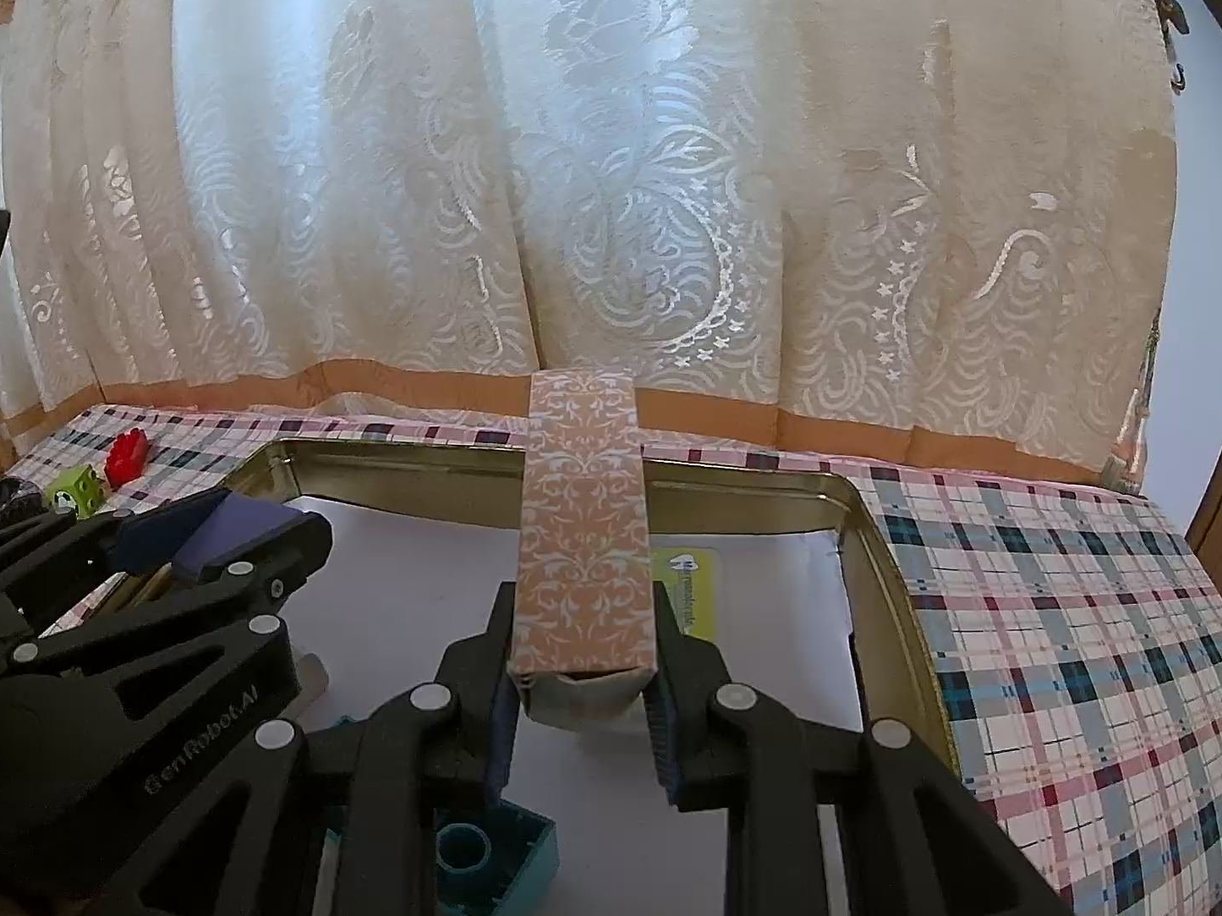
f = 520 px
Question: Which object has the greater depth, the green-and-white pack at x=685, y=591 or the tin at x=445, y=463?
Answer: tin

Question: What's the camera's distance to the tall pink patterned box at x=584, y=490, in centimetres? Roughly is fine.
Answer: 11

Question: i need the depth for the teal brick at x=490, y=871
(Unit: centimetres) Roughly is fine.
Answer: 9

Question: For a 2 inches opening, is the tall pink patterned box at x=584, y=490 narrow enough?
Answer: Yes.

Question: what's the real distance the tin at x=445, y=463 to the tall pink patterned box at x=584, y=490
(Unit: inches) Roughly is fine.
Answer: 6

